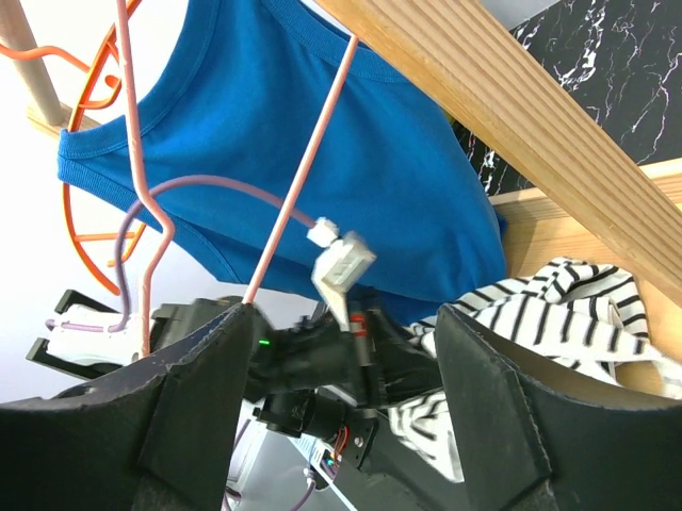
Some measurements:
sensor-to-pixel (x=358, y=482) distance ... 57.3 cm
pixel (x=283, y=471)-pixel (x=590, y=312) closer to camera ... pixel (x=590, y=312)
distance from camera to pixel (x=570, y=76) ... 59.2 cm
Euclidean distance pixel (x=623, y=148) to pixel (x=81, y=373) ... 66.7 cm
lens-to-pixel (x=81, y=373) distance ... 47.4 cm
pixel (x=386, y=200) distance from lens ... 46.1 cm
pixel (x=623, y=148) z distance from camera ... 46.3 cm
